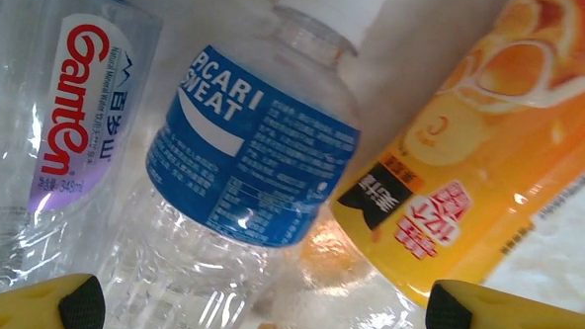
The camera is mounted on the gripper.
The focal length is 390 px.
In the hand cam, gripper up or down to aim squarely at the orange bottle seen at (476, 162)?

Up

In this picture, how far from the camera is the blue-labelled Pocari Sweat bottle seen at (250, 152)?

0.109 m

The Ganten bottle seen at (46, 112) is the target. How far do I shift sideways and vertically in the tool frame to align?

Left: 0.065 m; up: 0.033 m

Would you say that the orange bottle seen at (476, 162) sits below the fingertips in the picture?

No

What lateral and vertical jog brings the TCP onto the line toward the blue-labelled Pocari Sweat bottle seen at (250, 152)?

Left: 0.004 m; up: 0.024 m

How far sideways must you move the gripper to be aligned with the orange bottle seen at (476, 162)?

Right: 0.067 m

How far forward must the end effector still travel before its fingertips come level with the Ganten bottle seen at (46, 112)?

0.039 m

